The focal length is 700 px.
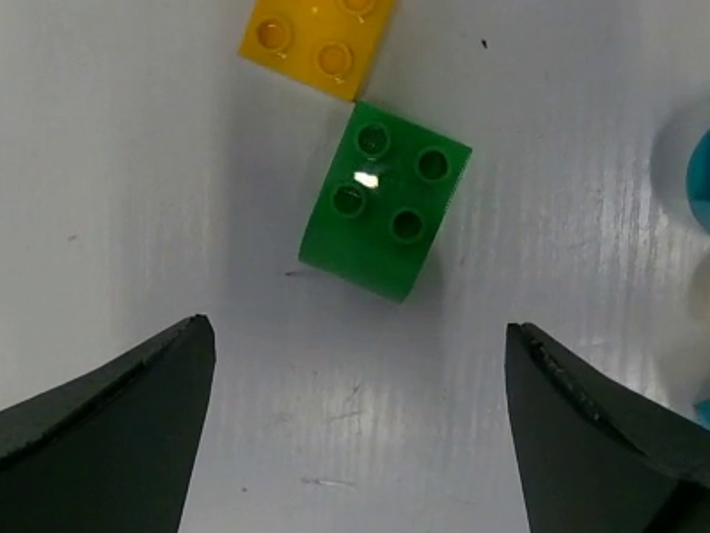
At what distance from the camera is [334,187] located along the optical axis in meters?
0.17

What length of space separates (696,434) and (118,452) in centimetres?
8.0

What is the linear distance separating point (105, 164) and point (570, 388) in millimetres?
149

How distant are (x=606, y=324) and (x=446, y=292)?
4.6 centimetres

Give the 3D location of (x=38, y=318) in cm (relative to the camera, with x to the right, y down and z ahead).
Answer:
(-9.4, 1.6, 21.0)

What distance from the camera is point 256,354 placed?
0.21 metres

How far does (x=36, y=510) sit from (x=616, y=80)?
0.547 ft

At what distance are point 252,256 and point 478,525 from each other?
0.10 meters

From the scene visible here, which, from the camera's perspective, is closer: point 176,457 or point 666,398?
point 176,457

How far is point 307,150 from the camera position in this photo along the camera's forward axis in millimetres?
194

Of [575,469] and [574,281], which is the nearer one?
[575,469]

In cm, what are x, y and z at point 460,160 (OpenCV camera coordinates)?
(2.7, -2.6, 17.3)

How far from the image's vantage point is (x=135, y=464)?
0.11m

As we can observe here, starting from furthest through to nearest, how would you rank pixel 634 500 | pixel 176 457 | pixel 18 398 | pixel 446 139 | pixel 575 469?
pixel 18 398 → pixel 446 139 → pixel 176 457 → pixel 575 469 → pixel 634 500

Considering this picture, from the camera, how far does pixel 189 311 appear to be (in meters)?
0.20

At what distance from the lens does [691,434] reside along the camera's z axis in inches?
3.37

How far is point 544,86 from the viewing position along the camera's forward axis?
0.18 metres

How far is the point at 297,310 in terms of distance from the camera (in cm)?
20.2

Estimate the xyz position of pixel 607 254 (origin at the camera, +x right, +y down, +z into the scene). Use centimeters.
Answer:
(7.1, -0.3, 19.1)

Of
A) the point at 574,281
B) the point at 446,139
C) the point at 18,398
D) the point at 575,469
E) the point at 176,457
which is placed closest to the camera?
the point at 575,469

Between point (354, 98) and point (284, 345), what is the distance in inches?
2.93

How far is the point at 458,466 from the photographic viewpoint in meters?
0.21

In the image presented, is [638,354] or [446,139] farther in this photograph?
[638,354]
